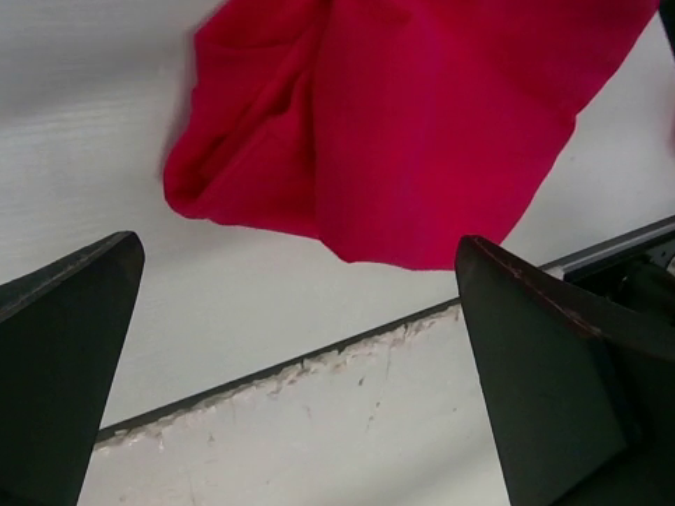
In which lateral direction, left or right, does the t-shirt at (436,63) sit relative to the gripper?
right

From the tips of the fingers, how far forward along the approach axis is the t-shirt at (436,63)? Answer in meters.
0.098 m

